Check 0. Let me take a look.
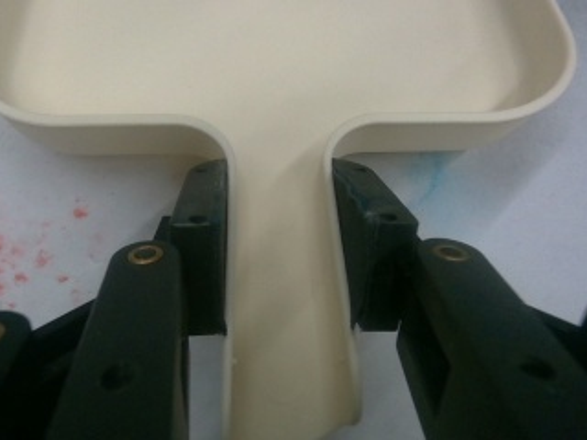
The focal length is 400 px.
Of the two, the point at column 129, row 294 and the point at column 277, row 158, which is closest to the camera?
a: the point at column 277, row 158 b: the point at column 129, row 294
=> b
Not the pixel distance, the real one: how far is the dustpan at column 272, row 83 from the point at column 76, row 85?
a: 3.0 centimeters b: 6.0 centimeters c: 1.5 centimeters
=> b
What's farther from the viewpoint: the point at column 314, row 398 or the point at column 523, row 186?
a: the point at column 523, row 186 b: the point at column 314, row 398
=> a
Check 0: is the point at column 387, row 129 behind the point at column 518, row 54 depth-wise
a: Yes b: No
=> b
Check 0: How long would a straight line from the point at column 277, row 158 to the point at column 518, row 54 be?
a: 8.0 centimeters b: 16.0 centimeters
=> a
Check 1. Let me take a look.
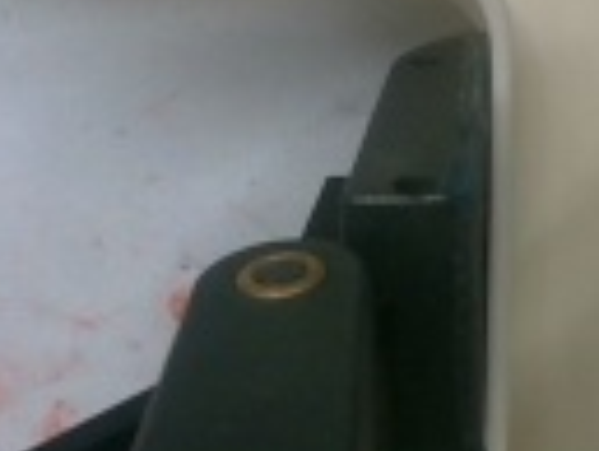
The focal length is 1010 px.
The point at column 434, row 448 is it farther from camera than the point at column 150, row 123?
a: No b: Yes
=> a
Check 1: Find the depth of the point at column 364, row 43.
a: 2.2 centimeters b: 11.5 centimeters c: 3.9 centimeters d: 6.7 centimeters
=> b
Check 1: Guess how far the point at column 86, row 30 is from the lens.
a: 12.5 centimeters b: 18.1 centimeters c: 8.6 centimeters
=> a
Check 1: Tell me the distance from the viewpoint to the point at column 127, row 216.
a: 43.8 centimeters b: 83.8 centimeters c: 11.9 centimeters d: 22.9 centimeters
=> c
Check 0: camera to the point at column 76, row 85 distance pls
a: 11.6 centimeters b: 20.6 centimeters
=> a
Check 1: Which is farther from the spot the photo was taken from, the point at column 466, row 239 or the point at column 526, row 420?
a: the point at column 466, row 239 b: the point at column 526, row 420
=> b
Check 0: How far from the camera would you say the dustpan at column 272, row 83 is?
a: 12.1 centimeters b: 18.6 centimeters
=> a
